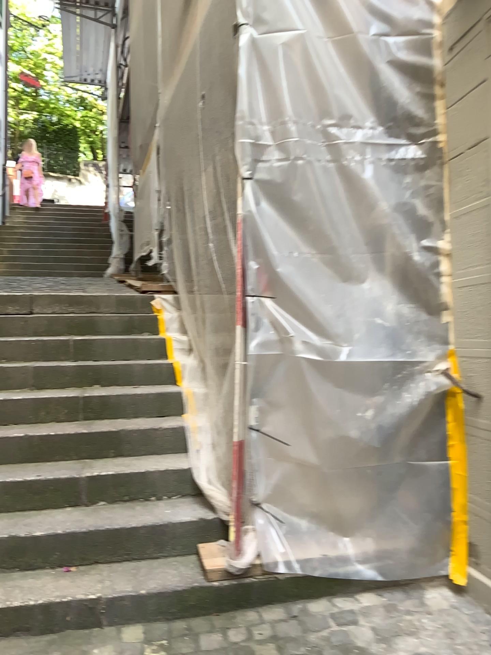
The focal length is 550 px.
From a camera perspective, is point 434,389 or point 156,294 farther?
point 156,294

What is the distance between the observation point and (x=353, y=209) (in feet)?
8.18

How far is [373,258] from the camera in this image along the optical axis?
2.49 metres

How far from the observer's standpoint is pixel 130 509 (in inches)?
104

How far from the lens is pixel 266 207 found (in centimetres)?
247

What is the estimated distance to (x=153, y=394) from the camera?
11.5 feet

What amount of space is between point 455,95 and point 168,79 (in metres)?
2.78

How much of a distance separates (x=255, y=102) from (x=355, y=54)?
500 mm

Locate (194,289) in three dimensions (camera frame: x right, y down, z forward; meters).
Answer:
(-0.34, -0.24, 3.59)

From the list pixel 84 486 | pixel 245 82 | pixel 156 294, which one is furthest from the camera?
pixel 156 294

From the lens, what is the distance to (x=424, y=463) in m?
2.41

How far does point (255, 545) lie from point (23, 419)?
1639mm

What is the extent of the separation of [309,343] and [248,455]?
0.57 meters

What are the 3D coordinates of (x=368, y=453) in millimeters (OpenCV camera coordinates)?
(524, 548, 2359)

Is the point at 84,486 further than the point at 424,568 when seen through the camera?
Yes

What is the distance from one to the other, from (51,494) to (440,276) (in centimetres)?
212

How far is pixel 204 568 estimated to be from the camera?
232 centimetres

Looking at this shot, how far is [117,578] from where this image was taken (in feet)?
7.54

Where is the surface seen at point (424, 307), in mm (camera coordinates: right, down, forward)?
(790, -82, 2432)

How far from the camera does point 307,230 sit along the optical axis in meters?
2.48

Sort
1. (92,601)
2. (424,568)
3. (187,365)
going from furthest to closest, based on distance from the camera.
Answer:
(187,365) → (424,568) → (92,601)

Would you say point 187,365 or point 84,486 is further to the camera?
point 187,365

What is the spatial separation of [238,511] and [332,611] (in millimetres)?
542
